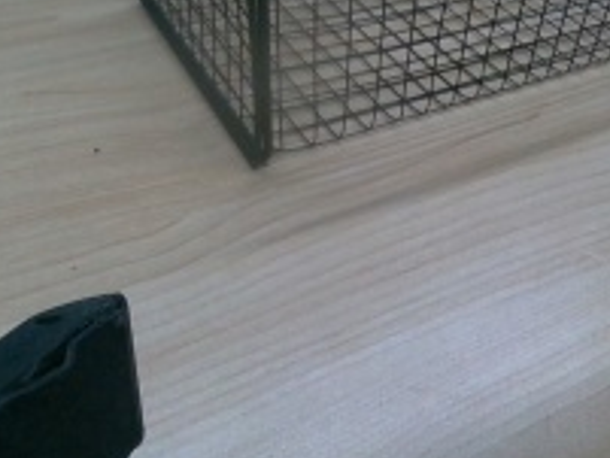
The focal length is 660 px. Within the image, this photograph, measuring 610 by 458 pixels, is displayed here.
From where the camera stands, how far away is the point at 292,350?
195 mm

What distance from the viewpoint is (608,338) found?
19.6 cm

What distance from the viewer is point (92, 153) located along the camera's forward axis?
10.19 inches

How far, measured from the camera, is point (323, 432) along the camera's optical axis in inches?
6.92

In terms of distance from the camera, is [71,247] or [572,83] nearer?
[71,247]

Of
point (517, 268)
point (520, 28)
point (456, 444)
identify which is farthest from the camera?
point (520, 28)

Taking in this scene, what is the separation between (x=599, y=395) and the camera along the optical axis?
0.18 metres

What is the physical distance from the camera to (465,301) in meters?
0.21

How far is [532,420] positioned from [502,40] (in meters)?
0.21

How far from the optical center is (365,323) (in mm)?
202

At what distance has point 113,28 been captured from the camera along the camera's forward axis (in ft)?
1.06

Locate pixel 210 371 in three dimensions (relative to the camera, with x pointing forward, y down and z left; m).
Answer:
(0.190, 0.041, 0.026)

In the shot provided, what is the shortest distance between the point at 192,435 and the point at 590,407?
112mm

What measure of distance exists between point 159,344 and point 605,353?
0.443ft

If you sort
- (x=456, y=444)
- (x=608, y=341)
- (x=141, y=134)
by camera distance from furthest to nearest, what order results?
1. (x=141, y=134)
2. (x=608, y=341)
3. (x=456, y=444)

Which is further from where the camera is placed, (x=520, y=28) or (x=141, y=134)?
(x=520, y=28)

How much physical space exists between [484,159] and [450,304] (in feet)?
0.26

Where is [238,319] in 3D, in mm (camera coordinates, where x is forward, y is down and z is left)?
(203, 28, 20)

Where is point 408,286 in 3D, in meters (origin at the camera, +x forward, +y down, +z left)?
(0.212, 0.019, -0.034)

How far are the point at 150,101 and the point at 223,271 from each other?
0.10 m

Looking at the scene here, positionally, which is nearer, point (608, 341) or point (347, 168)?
point (608, 341)

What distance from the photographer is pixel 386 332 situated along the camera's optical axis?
0.20 meters
